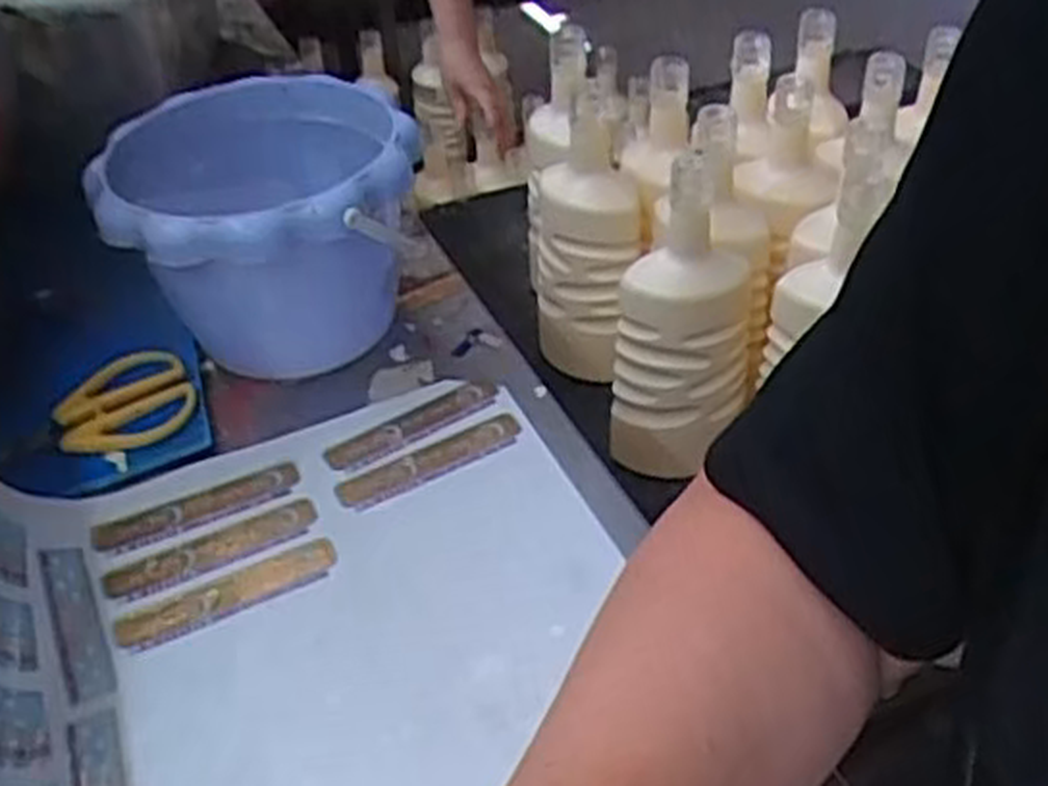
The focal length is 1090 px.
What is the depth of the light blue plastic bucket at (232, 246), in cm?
56.7
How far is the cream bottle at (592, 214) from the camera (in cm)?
90.7
